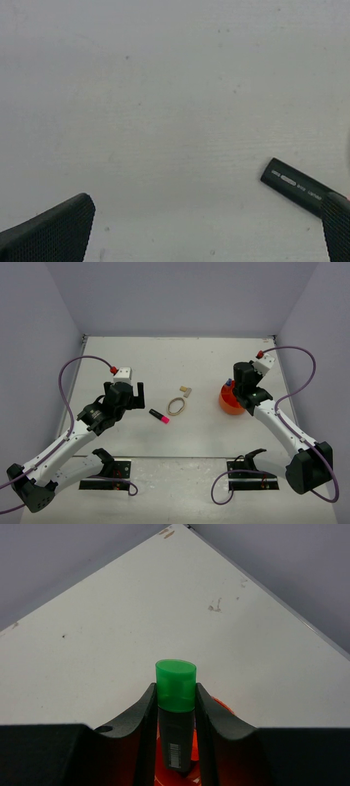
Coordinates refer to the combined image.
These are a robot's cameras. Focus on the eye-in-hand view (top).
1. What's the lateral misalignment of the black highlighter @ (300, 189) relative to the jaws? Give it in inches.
2.9 in to the right or so.
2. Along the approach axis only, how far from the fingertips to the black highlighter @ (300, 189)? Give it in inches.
Roughly 4.6 in.
